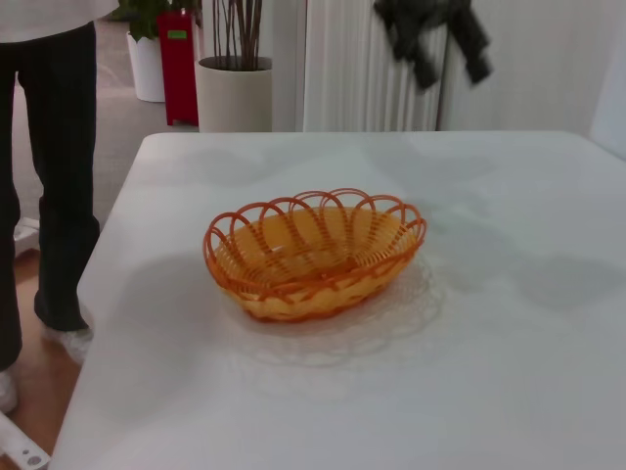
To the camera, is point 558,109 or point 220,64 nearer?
point 558,109

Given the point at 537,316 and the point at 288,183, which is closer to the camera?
the point at 537,316

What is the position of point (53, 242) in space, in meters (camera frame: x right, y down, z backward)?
(-0.630, 0.015, -1.416)

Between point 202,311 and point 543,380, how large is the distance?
0.742 ft

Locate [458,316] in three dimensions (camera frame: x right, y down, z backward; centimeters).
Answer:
(9.8, 5.7, -41.8)

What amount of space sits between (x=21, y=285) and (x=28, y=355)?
358mm

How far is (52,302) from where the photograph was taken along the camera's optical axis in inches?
58.41

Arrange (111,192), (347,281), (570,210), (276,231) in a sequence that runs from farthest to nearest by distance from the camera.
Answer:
(111,192) → (570,210) → (276,231) → (347,281)

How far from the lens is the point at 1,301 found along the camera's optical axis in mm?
1246

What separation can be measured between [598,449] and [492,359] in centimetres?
8.1

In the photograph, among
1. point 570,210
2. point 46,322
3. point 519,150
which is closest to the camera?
point 570,210

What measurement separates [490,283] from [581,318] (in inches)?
2.72

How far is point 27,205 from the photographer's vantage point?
2.053 metres

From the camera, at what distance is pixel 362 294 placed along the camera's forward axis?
408 millimetres

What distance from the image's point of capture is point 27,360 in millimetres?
1437

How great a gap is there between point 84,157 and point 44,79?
0.201m

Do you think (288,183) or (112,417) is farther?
(288,183)

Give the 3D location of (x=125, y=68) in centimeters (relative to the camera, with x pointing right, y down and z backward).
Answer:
(-120.7, -104.9, -372.7)

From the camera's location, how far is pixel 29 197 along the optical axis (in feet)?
6.927

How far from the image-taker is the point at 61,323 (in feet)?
4.903

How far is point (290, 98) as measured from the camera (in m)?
2.107

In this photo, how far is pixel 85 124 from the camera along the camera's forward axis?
127.7cm

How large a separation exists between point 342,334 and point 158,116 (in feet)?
9.232
